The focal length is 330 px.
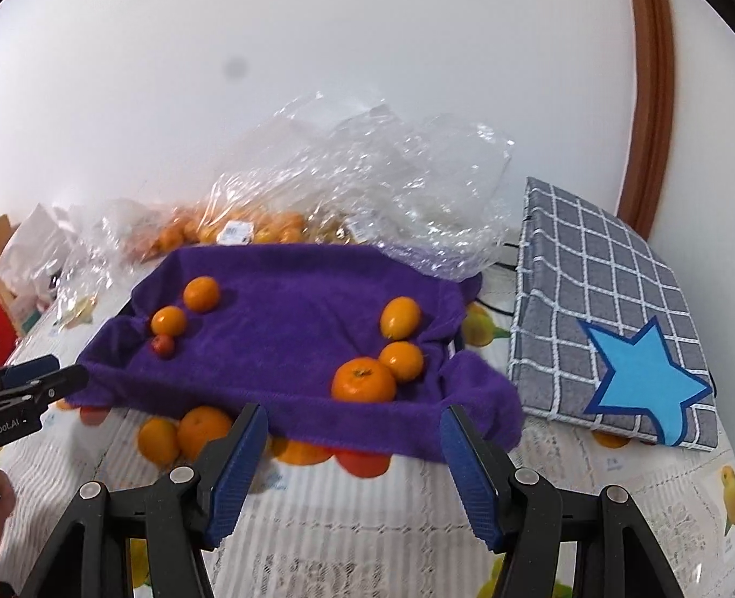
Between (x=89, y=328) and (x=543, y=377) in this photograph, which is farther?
(x=89, y=328)

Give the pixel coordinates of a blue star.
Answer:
[646,375]

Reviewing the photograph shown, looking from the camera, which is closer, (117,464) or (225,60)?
(117,464)

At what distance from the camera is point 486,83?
39.3 centimetres

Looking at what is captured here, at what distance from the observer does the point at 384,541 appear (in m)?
0.153

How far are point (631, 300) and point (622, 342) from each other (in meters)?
0.069

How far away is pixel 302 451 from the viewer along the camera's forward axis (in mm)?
204

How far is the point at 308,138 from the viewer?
422 millimetres

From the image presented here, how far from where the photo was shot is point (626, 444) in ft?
0.608

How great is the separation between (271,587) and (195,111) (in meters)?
0.599

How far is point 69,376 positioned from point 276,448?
0.157 m

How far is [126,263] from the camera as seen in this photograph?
37.3 centimetres

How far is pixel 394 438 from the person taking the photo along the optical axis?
0.196 meters

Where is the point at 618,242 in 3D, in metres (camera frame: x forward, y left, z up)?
(0.324, -0.315, 0.077)

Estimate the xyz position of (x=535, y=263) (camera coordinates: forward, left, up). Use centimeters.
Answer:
(30.0, -16.7, 3.7)

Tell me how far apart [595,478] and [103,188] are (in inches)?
33.46

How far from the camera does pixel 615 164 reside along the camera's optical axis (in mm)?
427

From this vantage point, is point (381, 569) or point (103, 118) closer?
point (381, 569)
